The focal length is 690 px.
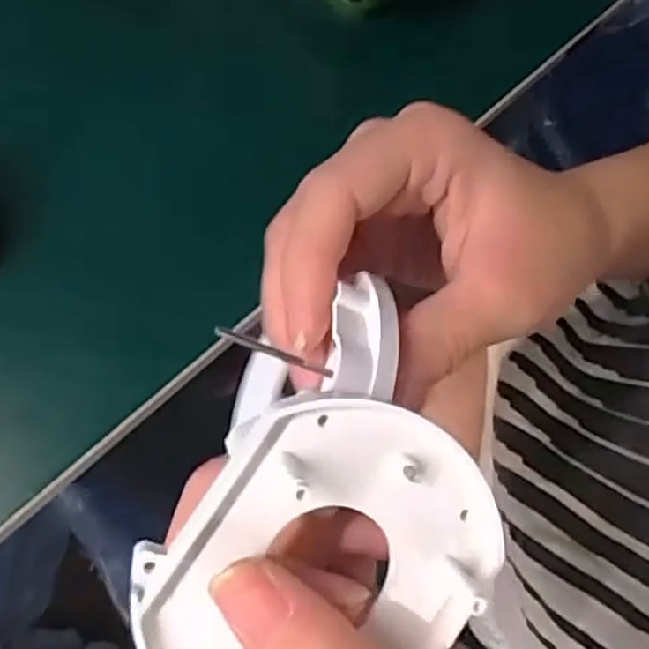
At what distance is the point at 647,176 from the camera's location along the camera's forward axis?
0.24 metres

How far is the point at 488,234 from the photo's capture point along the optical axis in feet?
0.59

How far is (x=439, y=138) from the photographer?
0.17 m

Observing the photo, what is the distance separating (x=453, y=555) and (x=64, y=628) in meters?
0.56

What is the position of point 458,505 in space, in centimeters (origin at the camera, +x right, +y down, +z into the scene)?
(2.5, 3.4, 14.4)

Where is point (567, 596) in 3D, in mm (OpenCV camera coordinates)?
(86, 96, 279)

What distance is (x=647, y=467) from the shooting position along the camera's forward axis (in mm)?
318

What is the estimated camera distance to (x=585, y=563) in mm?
287

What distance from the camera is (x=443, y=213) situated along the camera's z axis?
18.4cm

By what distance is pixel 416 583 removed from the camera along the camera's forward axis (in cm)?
14.6

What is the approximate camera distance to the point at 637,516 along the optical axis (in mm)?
298

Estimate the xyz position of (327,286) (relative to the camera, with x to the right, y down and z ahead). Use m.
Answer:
(0.000, -0.010, 0.157)

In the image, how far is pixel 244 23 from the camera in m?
0.34

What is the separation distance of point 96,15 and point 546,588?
0.33 meters

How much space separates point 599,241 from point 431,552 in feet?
0.34
